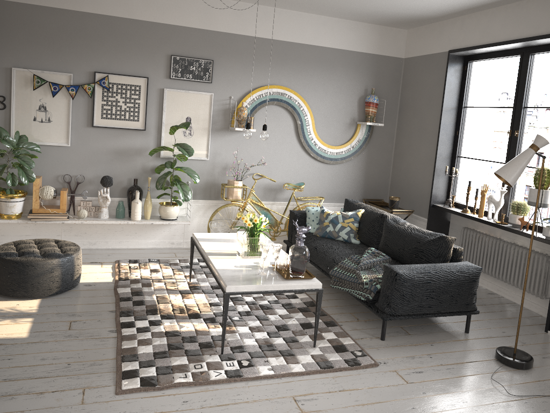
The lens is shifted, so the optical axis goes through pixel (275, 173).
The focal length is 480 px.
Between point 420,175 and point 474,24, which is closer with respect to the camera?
point 474,24

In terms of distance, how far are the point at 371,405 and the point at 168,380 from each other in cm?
123

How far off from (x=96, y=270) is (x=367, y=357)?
281 centimetres

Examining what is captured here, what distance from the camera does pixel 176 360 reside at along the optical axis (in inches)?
123

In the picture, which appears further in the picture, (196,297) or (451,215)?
(451,215)

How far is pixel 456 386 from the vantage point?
3.15m

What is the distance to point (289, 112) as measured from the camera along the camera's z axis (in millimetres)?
6048

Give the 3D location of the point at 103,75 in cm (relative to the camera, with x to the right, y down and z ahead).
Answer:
(-190, -109, 526)

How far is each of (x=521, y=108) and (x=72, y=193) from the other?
15.7 ft

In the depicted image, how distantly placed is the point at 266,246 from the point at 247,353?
746 millimetres

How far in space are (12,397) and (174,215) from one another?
2948mm

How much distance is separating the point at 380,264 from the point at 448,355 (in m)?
0.91

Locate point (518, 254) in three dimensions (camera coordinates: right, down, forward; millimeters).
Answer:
(2462, 816, 4815)

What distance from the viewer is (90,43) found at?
5198 mm

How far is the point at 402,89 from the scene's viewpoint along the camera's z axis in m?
6.48

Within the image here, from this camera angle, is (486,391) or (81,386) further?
(486,391)

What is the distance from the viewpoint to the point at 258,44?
19.0 ft

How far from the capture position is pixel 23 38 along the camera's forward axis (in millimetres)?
4984

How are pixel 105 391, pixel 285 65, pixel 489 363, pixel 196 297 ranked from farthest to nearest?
pixel 285 65, pixel 196 297, pixel 489 363, pixel 105 391

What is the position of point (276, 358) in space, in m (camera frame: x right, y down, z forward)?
(0.01, 1.27, 3.27)

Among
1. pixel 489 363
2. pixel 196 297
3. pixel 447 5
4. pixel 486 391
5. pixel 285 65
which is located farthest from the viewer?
pixel 285 65

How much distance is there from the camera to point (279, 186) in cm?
614

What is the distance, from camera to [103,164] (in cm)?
541
